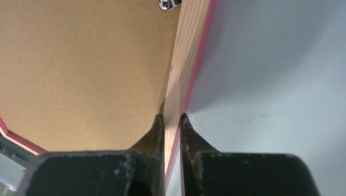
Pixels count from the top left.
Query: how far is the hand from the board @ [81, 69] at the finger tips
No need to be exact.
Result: 97 millimetres
